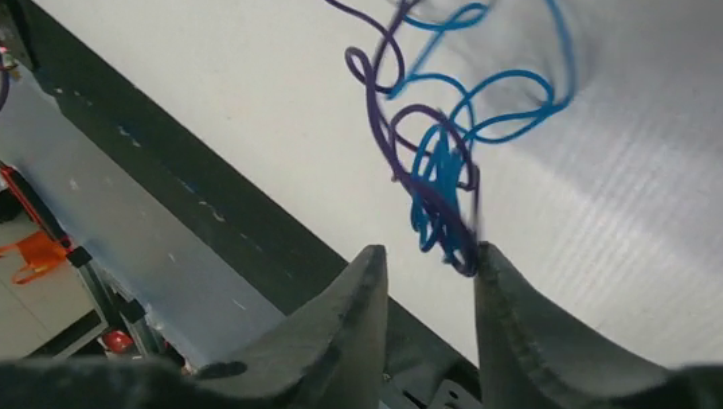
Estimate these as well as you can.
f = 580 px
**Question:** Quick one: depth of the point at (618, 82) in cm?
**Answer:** 14.7

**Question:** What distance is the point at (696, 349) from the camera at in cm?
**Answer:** 18.1

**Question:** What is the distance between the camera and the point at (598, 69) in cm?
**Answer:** 14.8

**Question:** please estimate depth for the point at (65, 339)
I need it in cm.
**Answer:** 267.8

